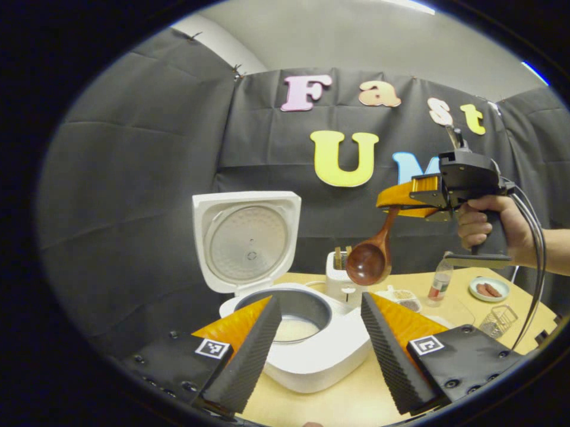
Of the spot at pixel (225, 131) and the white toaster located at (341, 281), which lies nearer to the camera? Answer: The white toaster located at (341, 281) is the nearer one.
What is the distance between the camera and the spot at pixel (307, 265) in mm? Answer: 994mm from the camera.
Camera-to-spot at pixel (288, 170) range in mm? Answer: 956mm, roughly.
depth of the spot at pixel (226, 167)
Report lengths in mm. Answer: 1009mm or so.
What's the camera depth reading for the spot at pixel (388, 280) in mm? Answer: Roughly 724mm.
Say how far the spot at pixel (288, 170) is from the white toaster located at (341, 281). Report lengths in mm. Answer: Around 675mm, point to point.
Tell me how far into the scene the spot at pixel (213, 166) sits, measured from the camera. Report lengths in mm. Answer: The depth is 961mm.
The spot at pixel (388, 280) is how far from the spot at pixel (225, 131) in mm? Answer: Close to 1260mm.
